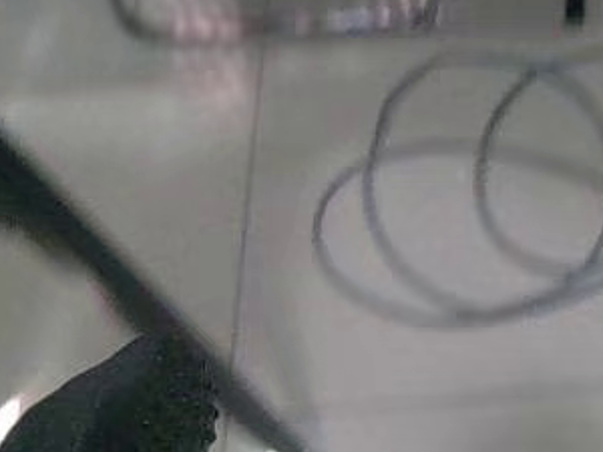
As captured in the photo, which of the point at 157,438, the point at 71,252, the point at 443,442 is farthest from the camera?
the point at 443,442

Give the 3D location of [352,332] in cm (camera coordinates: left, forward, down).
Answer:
(-5.6, 87.8, 11.5)

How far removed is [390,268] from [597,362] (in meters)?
0.248

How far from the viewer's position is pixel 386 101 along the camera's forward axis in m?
1.041

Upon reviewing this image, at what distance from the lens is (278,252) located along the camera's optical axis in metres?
0.963

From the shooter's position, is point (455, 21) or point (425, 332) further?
point (455, 21)

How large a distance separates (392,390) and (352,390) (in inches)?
1.67

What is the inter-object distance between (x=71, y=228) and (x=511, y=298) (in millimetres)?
535

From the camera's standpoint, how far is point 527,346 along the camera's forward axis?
0.811m

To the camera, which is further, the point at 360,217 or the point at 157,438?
the point at 360,217

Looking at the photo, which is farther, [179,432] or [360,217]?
[360,217]

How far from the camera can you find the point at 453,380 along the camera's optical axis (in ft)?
2.677

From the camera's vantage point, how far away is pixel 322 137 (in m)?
1.039

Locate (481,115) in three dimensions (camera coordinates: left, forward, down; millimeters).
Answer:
(-218, 987, -133)

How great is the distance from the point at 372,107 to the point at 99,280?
63.3 centimetres

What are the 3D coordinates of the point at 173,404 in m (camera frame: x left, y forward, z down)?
(0.014, 0.093, 0.020)

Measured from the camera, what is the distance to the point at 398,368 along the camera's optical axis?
33.08 inches

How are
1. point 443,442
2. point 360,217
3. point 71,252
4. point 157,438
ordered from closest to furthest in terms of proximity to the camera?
point 157,438, point 71,252, point 443,442, point 360,217

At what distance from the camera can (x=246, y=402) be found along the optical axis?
62.9cm

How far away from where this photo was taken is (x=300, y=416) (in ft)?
2.765

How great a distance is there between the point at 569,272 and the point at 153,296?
1.647ft

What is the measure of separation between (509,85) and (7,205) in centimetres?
73.1

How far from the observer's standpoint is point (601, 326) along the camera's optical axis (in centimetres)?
80.0
